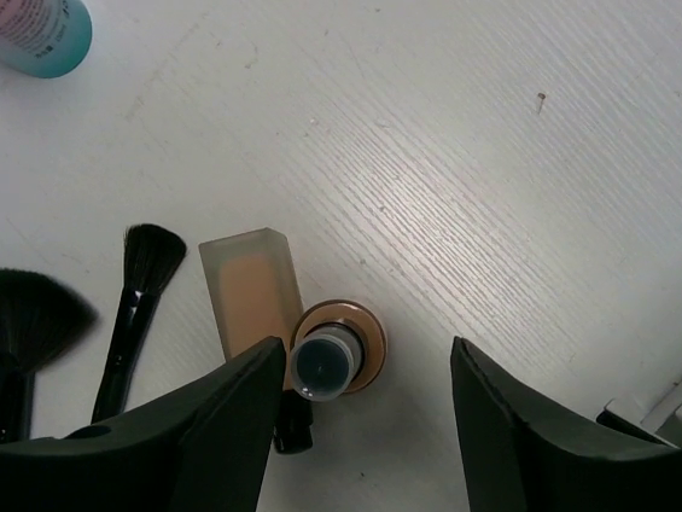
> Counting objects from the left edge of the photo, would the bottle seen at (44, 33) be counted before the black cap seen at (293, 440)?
Yes.
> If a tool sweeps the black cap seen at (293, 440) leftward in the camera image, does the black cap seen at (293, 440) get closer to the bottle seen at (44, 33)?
Yes.
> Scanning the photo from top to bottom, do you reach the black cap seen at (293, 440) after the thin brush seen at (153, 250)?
Yes.
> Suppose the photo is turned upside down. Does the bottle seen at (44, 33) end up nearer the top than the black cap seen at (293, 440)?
No.
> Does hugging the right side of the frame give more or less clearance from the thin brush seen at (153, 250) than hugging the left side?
More.
